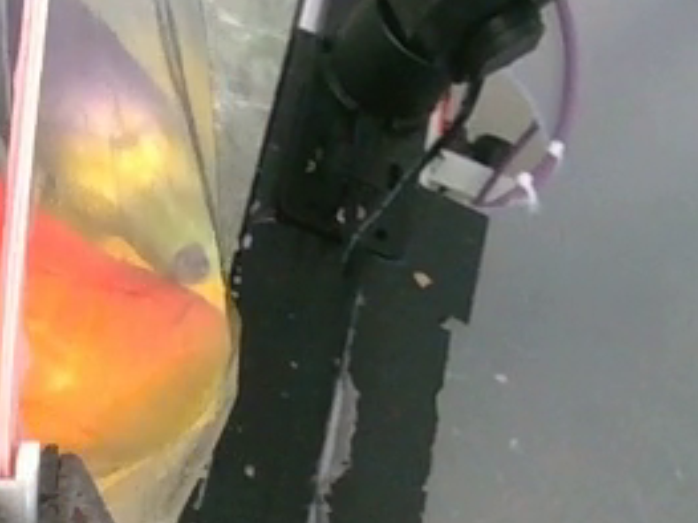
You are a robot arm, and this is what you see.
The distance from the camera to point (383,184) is 608 millimetres.
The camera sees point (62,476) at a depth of 124 millimetres.
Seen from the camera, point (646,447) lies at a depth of 629 millimetres.
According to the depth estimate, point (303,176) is 589 millimetres from the camera.
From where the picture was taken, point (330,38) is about 625 millimetres away.
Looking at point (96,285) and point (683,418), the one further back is point (683,418).
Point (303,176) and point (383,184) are 43 millimetres apart.
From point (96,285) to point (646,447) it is 485 millimetres.
